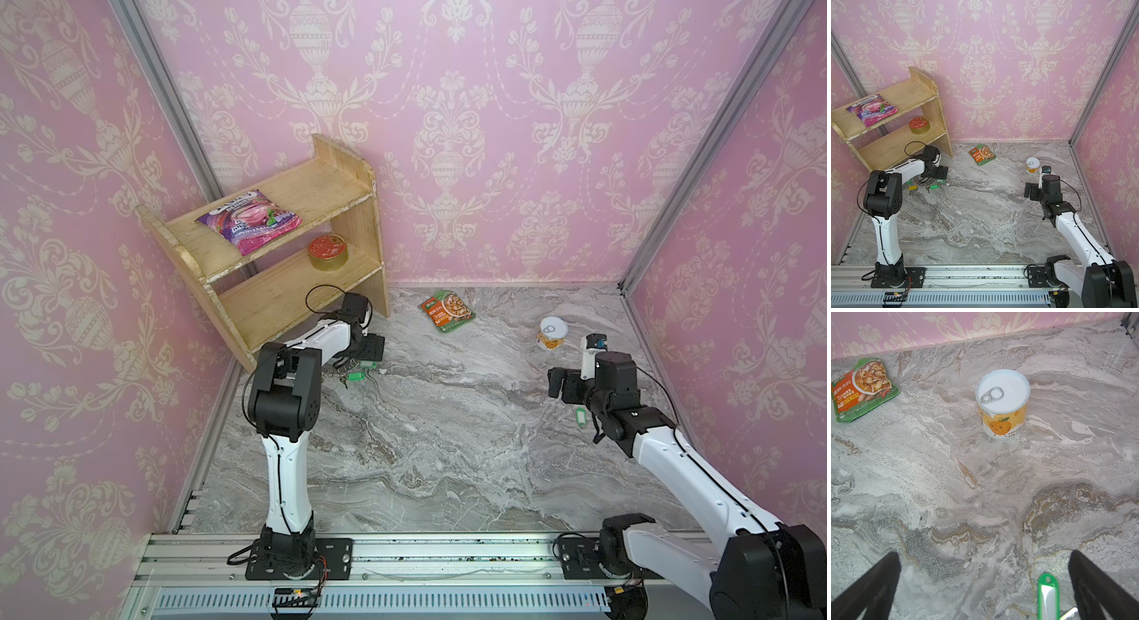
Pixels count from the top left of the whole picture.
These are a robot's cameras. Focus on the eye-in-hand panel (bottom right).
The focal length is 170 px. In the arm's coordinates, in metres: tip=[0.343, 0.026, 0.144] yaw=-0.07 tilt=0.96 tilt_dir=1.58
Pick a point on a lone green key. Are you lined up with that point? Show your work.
Lone green key: at (1049, 597)
Spot straight below the gripper: (993, 560)
Gap right in the image ≈ 0.060 m
Gap up in the image ≈ -0.034 m
Image right, in the arm's axes = (cos(yaw), sin(yaw)) = (cos(-0.07), sin(-0.07)) = (0.998, -0.070)
Image up, in the arm's axes = (-sin(yaw), cos(yaw)) = (0.070, 0.998)
Move = gap right × image right + gap up × image up = 0.060 × (0.998, -0.070) + (-0.034) × (0.070, 0.998) = (0.057, -0.038) m
Goal = tip + move = (0.343, 0.026) + (0.057, -0.038) = (0.400, -0.012) m
Length of the move = √(0.057² + (-0.038)²) = 0.069 m
Lined up (within 0.02 m)? 0.069 ≥ 0.02, so no
